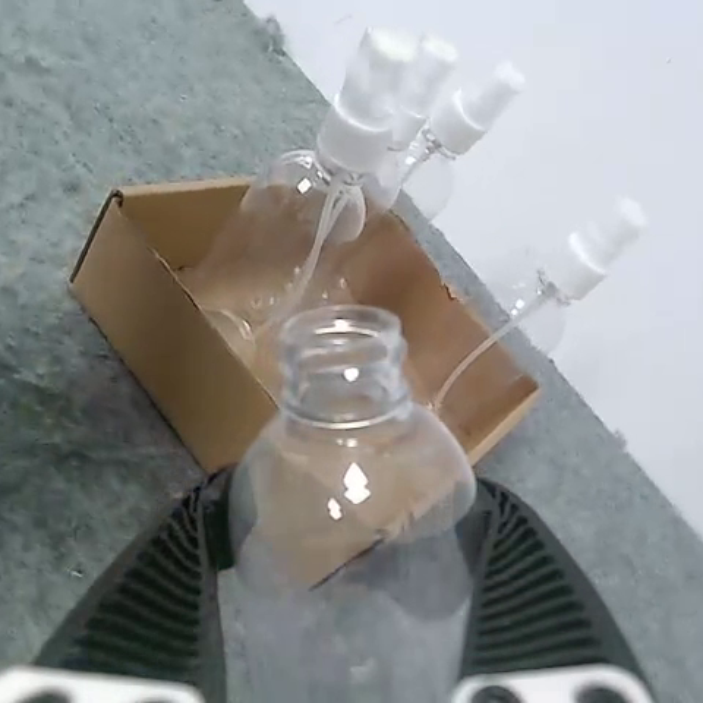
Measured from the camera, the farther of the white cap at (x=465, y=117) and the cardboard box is the white cap.
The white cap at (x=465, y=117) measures 1.9 cm across.
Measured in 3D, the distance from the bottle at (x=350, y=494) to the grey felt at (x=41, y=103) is 29.6 cm.
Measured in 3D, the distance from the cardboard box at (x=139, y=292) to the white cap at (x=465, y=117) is 15.1 cm.
